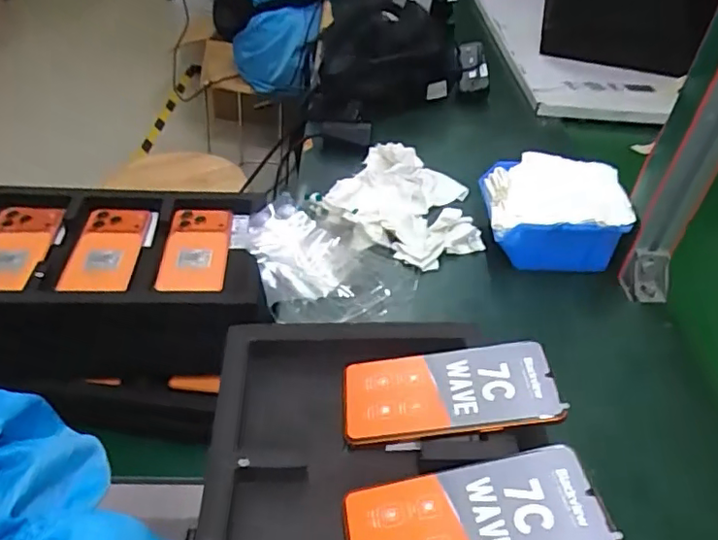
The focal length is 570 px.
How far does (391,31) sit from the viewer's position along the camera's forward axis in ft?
2.799

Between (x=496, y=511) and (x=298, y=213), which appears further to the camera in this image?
(x=298, y=213)

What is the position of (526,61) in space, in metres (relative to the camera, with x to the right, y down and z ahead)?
(0.293, -0.365, 1.006)

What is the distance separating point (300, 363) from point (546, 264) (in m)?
0.292

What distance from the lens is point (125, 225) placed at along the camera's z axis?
70.8 cm

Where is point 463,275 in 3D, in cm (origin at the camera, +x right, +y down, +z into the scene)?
(10.9, 0.6, 60.0)

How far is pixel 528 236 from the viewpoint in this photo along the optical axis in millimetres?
577

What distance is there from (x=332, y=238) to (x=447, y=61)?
38.9 centimetres

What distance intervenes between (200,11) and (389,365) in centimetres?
158.6

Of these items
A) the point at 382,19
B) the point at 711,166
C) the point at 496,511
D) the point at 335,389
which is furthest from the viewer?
the point at 382,19

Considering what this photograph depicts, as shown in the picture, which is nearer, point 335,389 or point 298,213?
point 335,389

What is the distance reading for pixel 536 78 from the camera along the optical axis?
0.967 metres

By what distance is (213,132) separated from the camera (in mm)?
1866

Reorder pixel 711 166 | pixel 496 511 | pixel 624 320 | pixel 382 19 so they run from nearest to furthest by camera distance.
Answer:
pixel 496 511 → pixel 711 166 → pixel 624 320 → pixel 382 19

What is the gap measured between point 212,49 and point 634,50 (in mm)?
1283

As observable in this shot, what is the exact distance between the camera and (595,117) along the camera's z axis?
0.876 m

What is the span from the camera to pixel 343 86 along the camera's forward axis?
0.838m

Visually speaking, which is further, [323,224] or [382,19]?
[382,19]

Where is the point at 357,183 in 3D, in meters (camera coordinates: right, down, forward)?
(-0.002, -0.104, 0.685)

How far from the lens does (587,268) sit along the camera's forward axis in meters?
0.610

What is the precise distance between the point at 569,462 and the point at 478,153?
1.701ft

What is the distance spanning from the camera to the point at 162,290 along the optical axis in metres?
0.626

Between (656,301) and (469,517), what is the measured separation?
1.108ft
